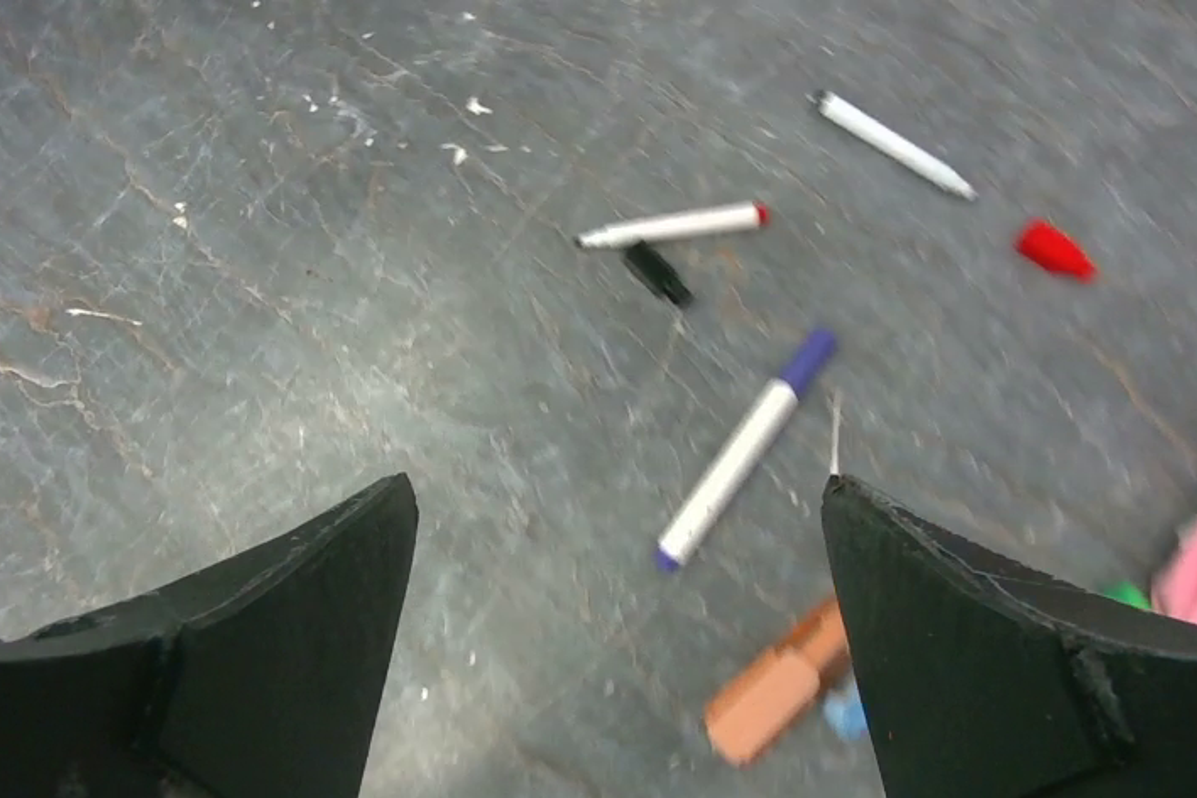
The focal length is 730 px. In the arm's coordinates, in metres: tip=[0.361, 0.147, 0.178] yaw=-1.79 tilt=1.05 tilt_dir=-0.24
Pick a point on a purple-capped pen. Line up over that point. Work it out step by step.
Purple-capped pen: pixel (771, 409)
Spot straight below the gripper: (607, 511)
Offset right in the picture ≈ 0.070 m
Offset up in the picture ≈ 0.042 m
Picture right, in the arm's axes = (cos(yaw), sin(yaw)) = (cos(-1.79), sin(-1.79)) = (-0.217, -0.976)
Picture up, in the arm's axes = (-sin(yaw), cos(yaw)) = (0.976, -0.217)
Move = offset right × picture right + offset up × picture up = 0.070 × (-0.217, -0.976) + 0.042 × (0.976, -0.217) = (0.026, -0.077) m
New position = tip + move = (0.361, 0.147) + (0.026, -0.077) = (0.387, 0.070) m
Distance to move = √(0.026² + (-0.077)²) = 0.081 m
Lined up before moving (within 0.02 m)? 0.081 ≥ 0.02, so no
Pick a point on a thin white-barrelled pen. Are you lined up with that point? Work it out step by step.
Thin white-barrelled pen: pixel (832, 105)
Spot straight below the gripper: (607, 511)
Offset right in the picture ≈ 0.101 m
Offset up in the picture ≈ 0.181 m
Picture right, in the arm's axes = (cos(yaw), sin(yaw)) = (cos(-1.79), sin(-1.79)) = (-0.217, -0.976)
Picture up, in the arm's axes = (-sin(yaw), cos(yaw)) = (0.976, -0.217)
Move = offset right × picture right + offset up × picture up = 0.101 × (-0.217, -0.976) + 0.181 × (0.976, -0.217) = (0.155, -0.138) m
New position = tip + move = (0.361, 0.147) + (0.155, -0.138) = (0.516, 0.009) m
Distance to move = √(0.155² + (-0.138)²) = 0.208 m
Lined up (within 0.02 m)? 0.208 ≥ 0.02, so no
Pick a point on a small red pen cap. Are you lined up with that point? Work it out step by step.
Small red pen cap: pixel (1045, 245)
Spot straight below the gripper: (607, 511)
Offset right in the picture ≈ 0.192 m
Offset up in the picture ≈ 0.116 m
Picture right, in the arm's axes = (cos(yaw), sin(yaw)) = (cos(-1.79), sin(-1.79)) = (-0.217, -0.976)
Picture up, in the arm's axes = (-sin(yaw), cos(yaw)) = (0.976, -0.217)
Move = offset right × picture right + offset up × picture up = 0.192 × (-0.217, -0.976) + 0.116 × (0.976, -0.217) = (0.072, -0.213) m
New position = tip + move = (0.361, 0.147) + (0.072, -0.213) = (0.433, -0.066) m
Distance to move = √(0.072² + (-0.213)²) = 0.225 m
Lined up (within 0.02 m)? 0.225 ≥ 0.02, so no
